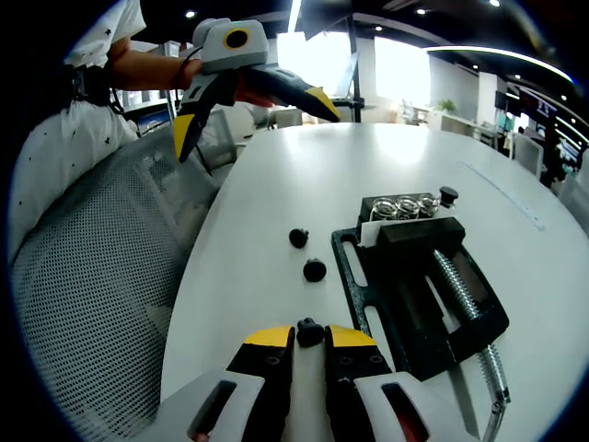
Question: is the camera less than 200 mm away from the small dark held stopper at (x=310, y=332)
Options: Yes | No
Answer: Yes

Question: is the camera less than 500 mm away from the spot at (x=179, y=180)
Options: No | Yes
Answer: Yes

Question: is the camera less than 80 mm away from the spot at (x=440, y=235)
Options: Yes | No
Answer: No

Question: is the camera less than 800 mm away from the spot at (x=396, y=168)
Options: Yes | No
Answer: Yes

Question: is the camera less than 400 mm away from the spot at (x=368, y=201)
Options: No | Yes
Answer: Yes

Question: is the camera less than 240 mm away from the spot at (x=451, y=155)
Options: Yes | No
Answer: No

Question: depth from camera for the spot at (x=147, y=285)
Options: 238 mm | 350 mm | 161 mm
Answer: 161 mm

